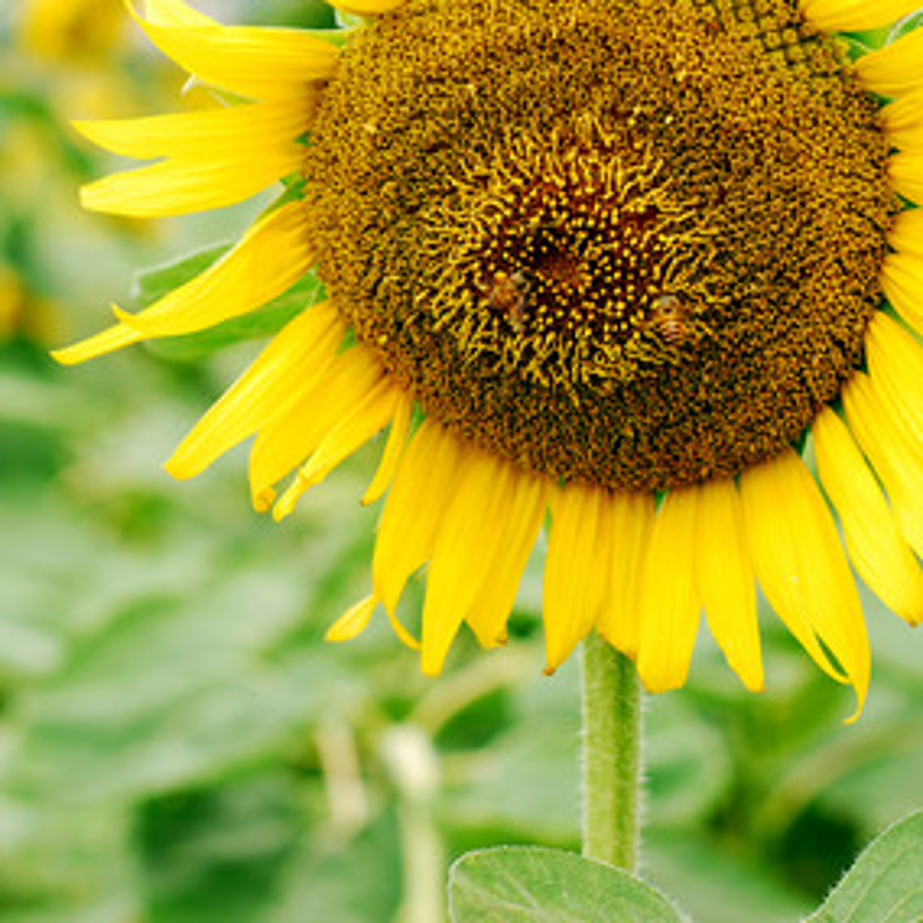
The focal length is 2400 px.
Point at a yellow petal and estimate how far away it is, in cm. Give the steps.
Location: (216, 287)
Edge pixels: (69, 365), (303, 238)
Size in pixels = sqrt((303 - 69)^2 + (365 - 238)^2) = 266 px
True size ≈ 6.3 cm
Distance = focal length * true size / size in pixels = 2400 * 6.3 / 266 = 56.8 cm
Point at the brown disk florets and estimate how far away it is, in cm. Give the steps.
Location: (606, 206)
Edge pixels: (346, 50), (859, 355)
Size in pixels = sqrt((859 - 346)^2 + (355 - 50)^2) = 597 px
True size ≈ 14.0 cm
Distance = focal length * true size / size in pixels = 2400 * 14.0 / 597 = 56.3 cm
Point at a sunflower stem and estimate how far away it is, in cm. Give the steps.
Location: (612, 755)
Edge pixels: (599, 635), (615, 866)
Size in pixels = sqrt((615 - 599)^2 + (866 - 635)^2) = 232 px
True size ≈ 5.3 cm
Distance = focal length * true size / size in pixels = 2400 * 5.3 / 232 = 54.8 cm
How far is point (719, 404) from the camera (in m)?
0.568
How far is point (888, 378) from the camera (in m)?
0.555
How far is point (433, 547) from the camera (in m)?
0.586
